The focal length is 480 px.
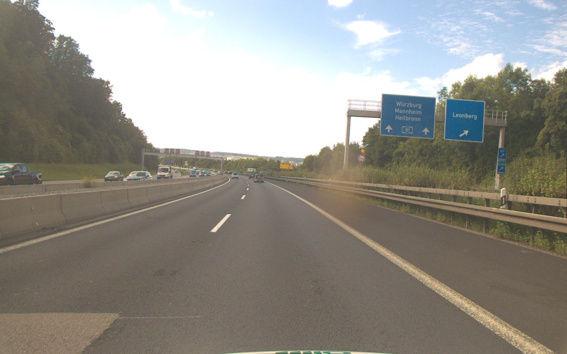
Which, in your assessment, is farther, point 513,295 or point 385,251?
point 385,251

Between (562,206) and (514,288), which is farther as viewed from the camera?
(562,206)

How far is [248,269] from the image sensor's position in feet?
26.0

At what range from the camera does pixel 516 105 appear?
5661cm

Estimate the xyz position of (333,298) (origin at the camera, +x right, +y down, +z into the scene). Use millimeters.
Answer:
(574, 1500, 6046)

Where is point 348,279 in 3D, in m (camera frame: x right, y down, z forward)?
(0.90, 1.49, 7.11)

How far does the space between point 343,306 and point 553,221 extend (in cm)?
782

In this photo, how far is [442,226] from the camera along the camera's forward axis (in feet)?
49.0

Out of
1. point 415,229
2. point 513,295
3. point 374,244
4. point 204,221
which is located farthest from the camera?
point 204,221

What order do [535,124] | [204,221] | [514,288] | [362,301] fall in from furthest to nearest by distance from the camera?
[535,124] → [204,221] → [514,288] → [362,301]

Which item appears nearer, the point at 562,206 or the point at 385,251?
the point at 385,251

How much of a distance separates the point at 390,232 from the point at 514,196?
11.8 feet

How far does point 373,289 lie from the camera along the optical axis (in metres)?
6.55

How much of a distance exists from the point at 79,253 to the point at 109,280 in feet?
9.32

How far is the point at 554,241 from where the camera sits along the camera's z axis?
1154 centimetres

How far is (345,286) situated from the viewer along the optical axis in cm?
675

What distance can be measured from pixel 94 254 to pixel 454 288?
6.44 metres

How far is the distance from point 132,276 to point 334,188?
3880 centimetres

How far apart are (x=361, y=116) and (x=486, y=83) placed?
82.2ft

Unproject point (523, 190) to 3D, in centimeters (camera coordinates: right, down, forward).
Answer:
(640, 42, 1296)

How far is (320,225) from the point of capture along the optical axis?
14.8m

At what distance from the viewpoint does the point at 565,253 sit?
34.3 ft

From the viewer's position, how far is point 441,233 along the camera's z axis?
42.6ft
